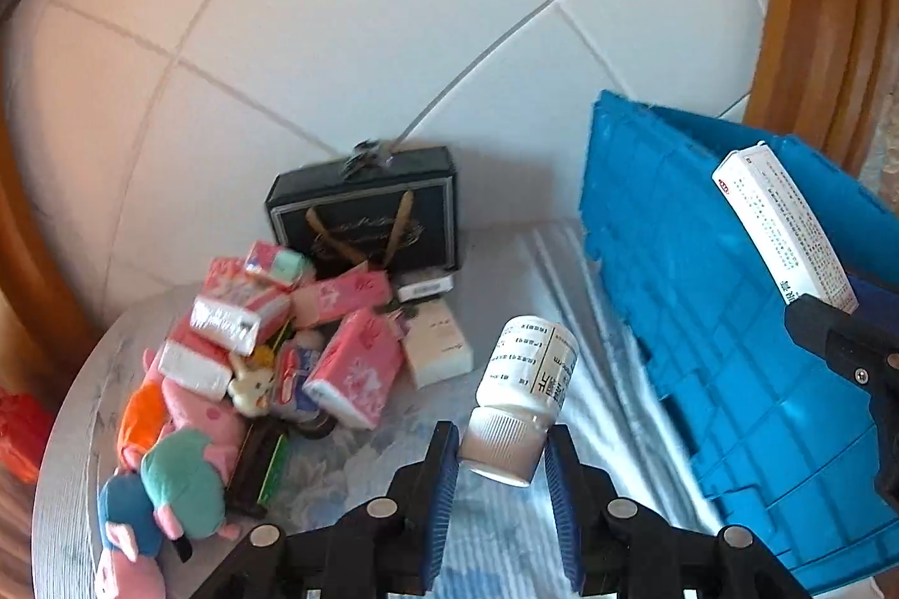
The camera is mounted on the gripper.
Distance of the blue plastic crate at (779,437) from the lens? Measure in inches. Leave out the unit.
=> 8.4
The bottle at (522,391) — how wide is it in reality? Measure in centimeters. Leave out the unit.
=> 2.5
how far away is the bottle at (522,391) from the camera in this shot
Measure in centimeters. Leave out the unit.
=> 11.2
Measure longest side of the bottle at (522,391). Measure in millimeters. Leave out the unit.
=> 52
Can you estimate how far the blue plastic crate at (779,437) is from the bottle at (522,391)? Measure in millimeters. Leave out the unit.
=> 220
